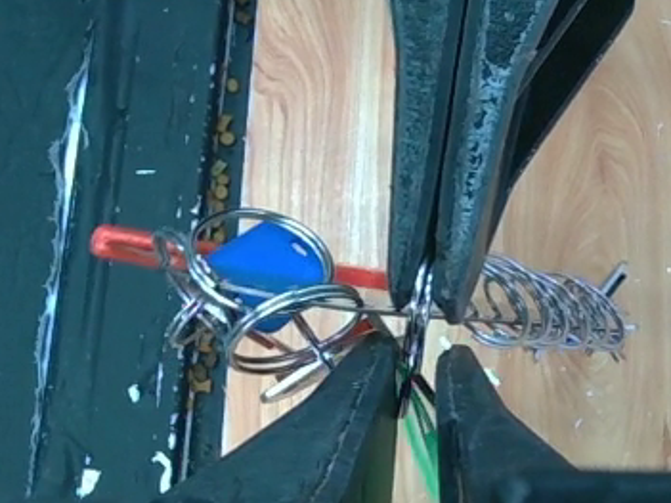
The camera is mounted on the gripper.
Depth check: which is nearer the camera, point (236, 433) or point (478, 106)? Point (478, 106)
Which is closer to where the photo was taken from, point (71, 270) or point (218, 475)? Point (218, 475)
what is distance of point (335, 148) to the camera
(Unit: cm) 39.9 centimeters
Based on this photo, what's the distance between point (236, 433) and point (218, 475), in cm? 30.0 centimeters
